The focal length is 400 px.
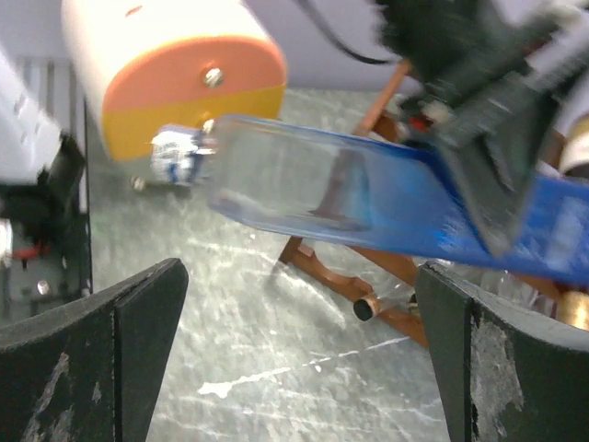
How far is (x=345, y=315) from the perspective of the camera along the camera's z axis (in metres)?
0.567

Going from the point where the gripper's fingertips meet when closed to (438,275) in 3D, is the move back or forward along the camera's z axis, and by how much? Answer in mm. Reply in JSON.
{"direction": "back", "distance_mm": 27}

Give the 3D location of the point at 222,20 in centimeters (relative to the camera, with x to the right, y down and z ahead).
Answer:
(-7.6, -21.1, 42.2)

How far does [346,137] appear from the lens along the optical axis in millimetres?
214

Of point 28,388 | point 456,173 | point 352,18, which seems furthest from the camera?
point 352,18

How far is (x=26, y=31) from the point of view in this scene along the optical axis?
593 mm

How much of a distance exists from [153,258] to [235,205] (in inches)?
14.05

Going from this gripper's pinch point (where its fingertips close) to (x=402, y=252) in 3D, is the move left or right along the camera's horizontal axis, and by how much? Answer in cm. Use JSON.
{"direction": "right", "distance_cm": 5.9}

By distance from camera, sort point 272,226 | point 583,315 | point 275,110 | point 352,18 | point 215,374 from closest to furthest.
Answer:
point 272,226
point 583,315
point 215,374
point 275,110
point 352,18

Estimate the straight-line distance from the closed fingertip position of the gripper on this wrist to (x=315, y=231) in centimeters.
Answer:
7.1

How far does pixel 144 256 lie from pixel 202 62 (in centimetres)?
26.0

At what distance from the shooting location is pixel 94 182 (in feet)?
1.857

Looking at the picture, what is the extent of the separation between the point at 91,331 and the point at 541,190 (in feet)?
0.743

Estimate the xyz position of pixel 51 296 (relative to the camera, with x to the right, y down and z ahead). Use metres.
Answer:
(-0.278, 0.087, 0.469)

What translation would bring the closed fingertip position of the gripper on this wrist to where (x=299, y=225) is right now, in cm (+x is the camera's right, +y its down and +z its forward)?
(0.1, -1.6, 6.8)

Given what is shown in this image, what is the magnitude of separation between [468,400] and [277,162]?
0.485ft

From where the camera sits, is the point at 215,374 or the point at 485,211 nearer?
the point at 485,211

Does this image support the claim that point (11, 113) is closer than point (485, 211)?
No

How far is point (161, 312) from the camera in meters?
0.131

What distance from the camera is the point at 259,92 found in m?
0.499

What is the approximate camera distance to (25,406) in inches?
2.77

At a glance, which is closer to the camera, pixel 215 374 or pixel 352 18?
pixel 215 374

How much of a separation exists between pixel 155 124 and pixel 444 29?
349 mm

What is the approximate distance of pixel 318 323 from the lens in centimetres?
55.1

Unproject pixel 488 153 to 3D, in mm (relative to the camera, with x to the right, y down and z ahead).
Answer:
(99, -35, 198)

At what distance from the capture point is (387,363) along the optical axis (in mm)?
548

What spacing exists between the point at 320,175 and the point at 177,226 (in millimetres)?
397
